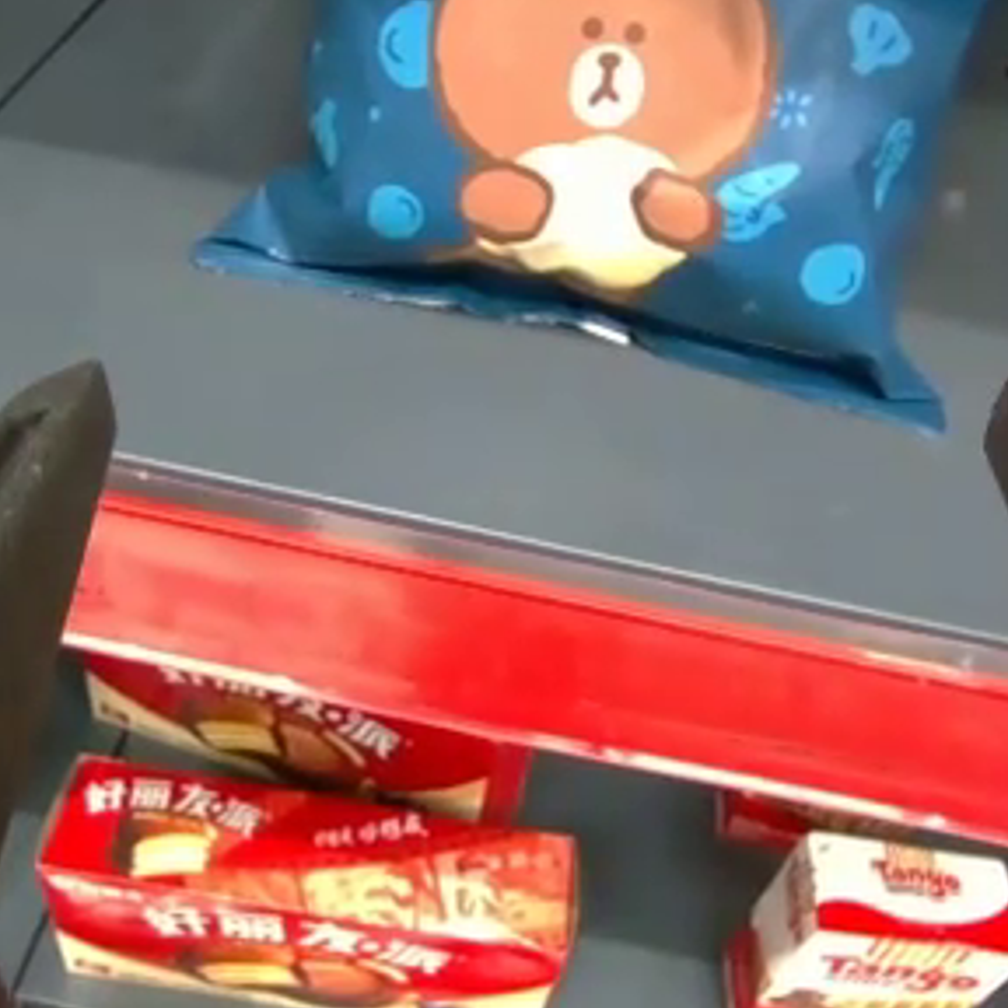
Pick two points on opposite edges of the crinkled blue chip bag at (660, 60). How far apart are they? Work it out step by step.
Physical span ≈ 16.6 cm
Edge pixels: (324, 0), (944, 111)
Span in pixels = √((944 − 324)² + (111 − 0)²) = 630 px
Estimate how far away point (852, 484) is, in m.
0.296
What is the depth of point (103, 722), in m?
0.641
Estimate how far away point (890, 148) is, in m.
0.298
